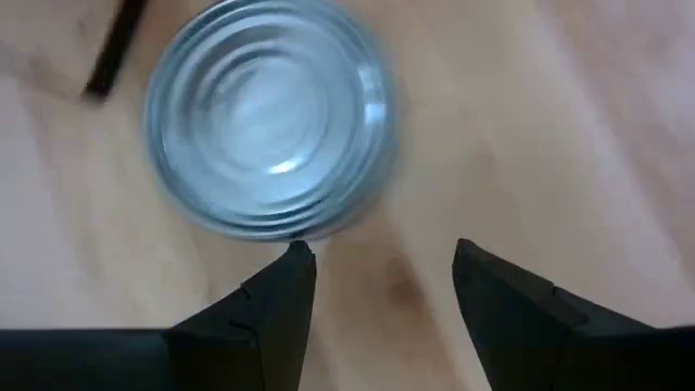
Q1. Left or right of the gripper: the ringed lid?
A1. Left.

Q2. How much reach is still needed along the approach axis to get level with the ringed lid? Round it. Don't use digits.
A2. Four centimetres.

